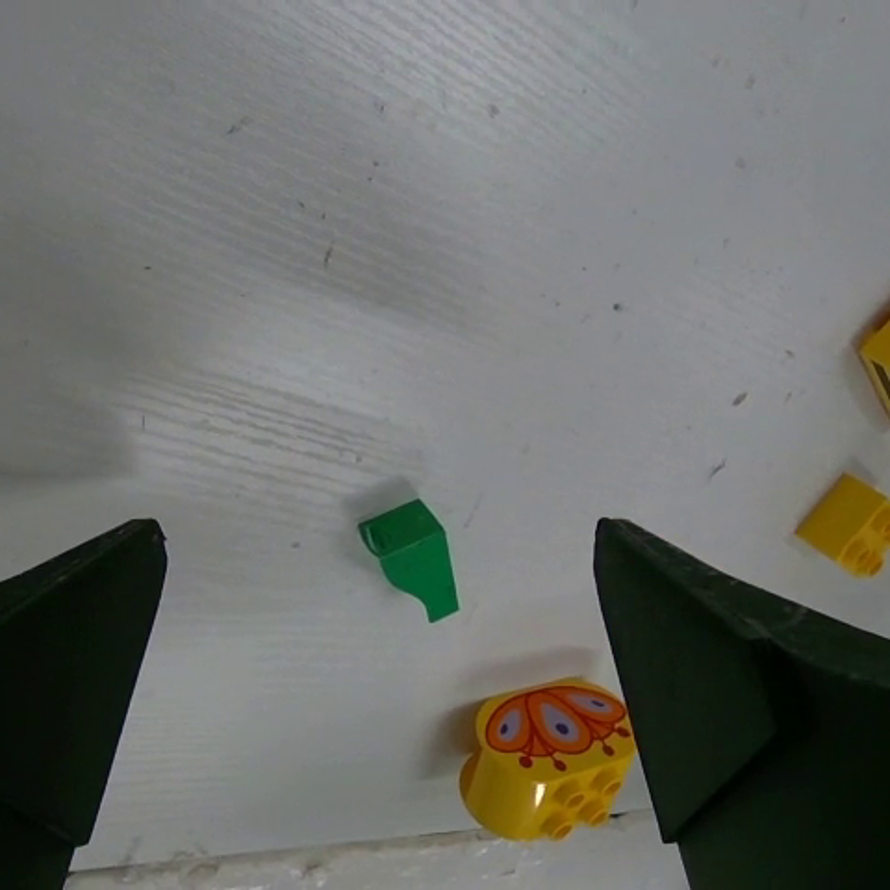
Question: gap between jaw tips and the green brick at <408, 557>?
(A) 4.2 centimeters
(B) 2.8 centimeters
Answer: (A)

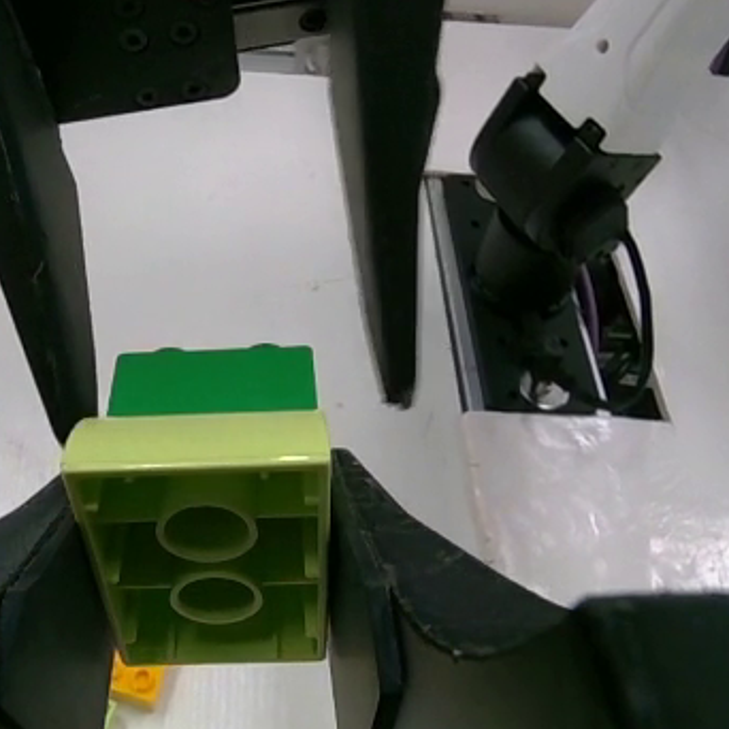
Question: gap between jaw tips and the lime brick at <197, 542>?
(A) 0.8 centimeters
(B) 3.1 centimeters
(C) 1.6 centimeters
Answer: (B)

